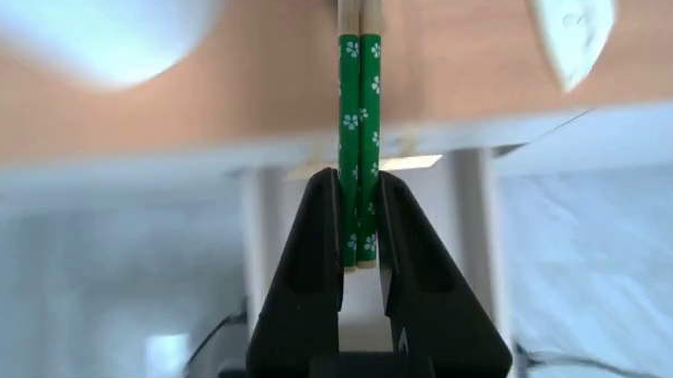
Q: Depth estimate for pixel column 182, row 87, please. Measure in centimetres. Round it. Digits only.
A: 26
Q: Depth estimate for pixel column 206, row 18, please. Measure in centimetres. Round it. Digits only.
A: 26
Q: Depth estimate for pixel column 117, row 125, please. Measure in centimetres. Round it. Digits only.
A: 26
